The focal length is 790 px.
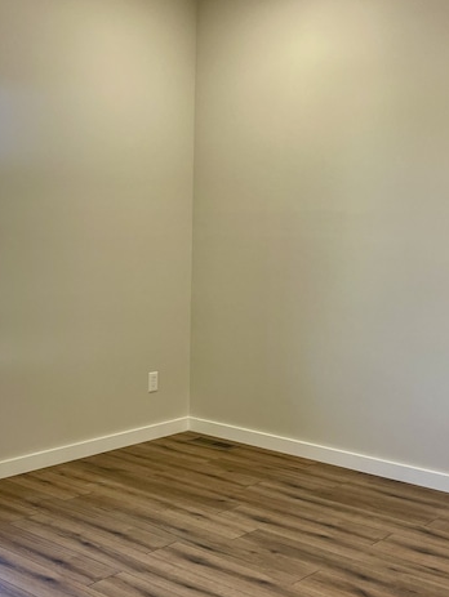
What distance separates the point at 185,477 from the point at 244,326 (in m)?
1.10

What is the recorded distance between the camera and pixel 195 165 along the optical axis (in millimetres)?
5080

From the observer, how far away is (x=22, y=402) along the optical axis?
4151mm

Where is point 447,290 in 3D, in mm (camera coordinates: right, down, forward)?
(1105, -30, 4063)

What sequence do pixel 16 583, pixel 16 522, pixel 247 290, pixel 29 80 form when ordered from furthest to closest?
pixel 247 290 > pixel 29 80 > pixel 16 522 > pixel 16 583

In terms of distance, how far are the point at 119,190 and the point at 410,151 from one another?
1.62 meters

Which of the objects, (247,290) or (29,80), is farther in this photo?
(247,290)

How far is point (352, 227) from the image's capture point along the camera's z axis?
4.40 metres

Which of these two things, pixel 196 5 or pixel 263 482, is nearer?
pixel 263 482

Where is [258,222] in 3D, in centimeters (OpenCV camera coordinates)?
(20, -45, 480)

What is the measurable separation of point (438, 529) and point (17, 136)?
281 cm

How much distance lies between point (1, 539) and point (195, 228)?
8.12 ft

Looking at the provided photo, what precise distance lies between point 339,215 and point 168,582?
231 cm

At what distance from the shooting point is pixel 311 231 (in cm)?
457

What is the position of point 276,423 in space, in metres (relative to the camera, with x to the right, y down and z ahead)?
(0.32, 0.76, 4.78)

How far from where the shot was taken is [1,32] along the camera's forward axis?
12.9 feet

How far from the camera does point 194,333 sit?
5.16 metres

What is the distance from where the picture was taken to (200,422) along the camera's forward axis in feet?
17.0

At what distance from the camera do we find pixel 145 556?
3.17 meters

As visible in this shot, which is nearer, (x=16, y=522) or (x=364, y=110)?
(x=16, y=522)

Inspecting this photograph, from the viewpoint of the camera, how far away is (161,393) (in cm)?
502

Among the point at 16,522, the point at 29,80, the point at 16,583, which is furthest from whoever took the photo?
the point at 29,80

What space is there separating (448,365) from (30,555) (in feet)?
7.42
